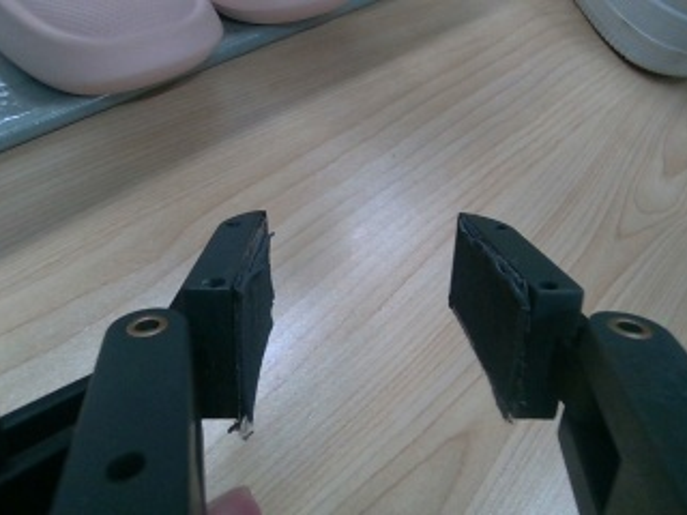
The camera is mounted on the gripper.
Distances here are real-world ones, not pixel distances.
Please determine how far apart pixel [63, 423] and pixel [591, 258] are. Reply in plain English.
The Euclidean distance from pixel [63, 423] to pixel [591, 258] measures 0.228 m.
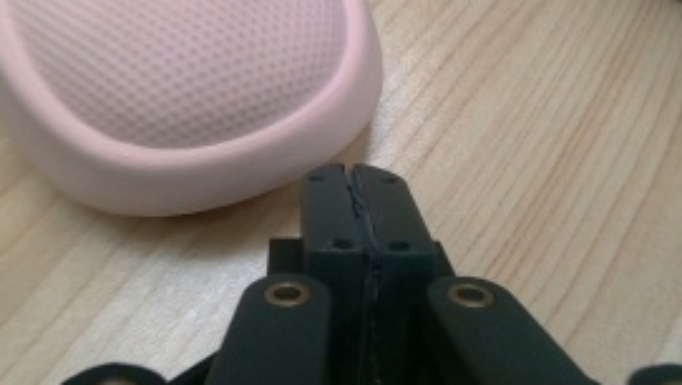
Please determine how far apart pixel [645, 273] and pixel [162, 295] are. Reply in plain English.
The Euclidean distance from pixel [645, 273] to pixel [162, 295] measures 0.110 m.
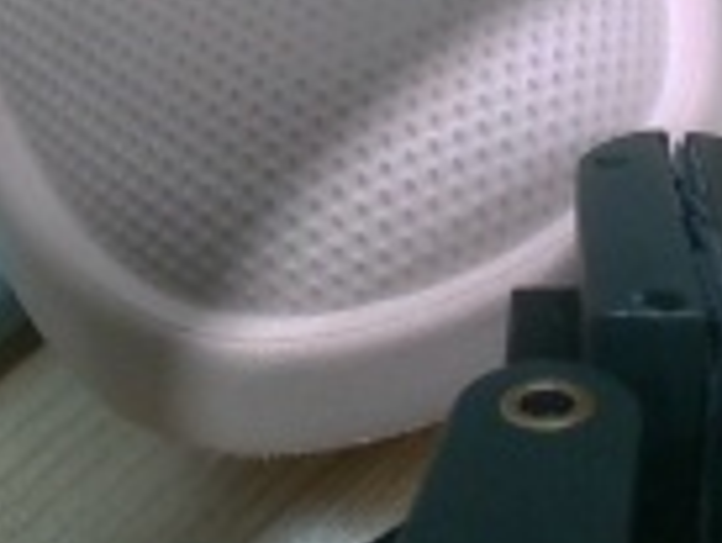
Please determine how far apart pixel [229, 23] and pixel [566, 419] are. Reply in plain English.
The Euclidean distance from pixel [229, 23] to pixel [566, 419] measures 0.071 m.
